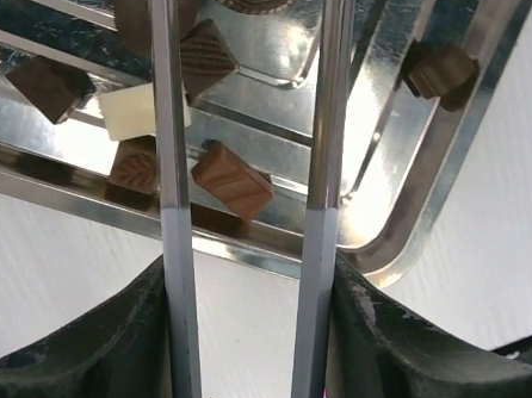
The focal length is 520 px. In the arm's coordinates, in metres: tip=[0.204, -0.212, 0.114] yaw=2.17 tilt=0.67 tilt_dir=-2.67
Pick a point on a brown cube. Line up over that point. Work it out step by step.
Brown cube: at (226, 176)
Spot straight below the gripper: (231, 193)
Gap right in the picture ~ -0.002 m
Gap up in the picture ~ 0.008 m
Picture right, in the arm's axes = (cos(yaw), sin(yaw)) = (cos(2.17), sin(2.17)) = (-0.564, 0.826)
Picture up, in the arm's axes = (-sin(yaw), cos(yaw)) = (-0.826, -0.564)
Move = gap right * picture right + gap up * picture up = -0.002 * (-0.564, 0.826) + 0.008 * (-0.826, -0.564) = (-0.005, -0.006) m
Target = tip + move = (0.204, -0.212) + (-0.005, -0.006) = (0.199, -0.218) m
Distance to move = sqrt((-0.005)**2 + (-0.006)**2) = 0.008 m
Lined up already (within 0.02 m)? 0.008 < 0.02, so yes
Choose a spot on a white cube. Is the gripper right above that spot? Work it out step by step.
White cube: at (128, 105)
Spot straight below the gripper: (231, 193)
Gap right in the picture ~ -0.044 m
Gap up in the picture ~ 0.041 m
Picture right, in the arm's axes = (cos(yaw), sin(yaw)) = (cos(2.17), sin(2.17)) = (-0.564, 0.826)
Picture up, in the arm's axes = (-sin(yaw), cos(yaw)) = (-0.826, -0.564)
Move = gap right * picture right + gap up * picture up = -0.044 * (-0.564, 0.826) + 0.041 * (-0.826, -0.564) = (-0.009, -0.059) m
Target = tip + move = (0.204, -0.212) + (-0.009, -0.059) = (0.195, -0.271) m
Distance to move = sqrt((-0.009)**2 + (-0.059)**2) = 0.060 m
Lined up (within 0.02 m)? 0.060 >= 0.02, so no
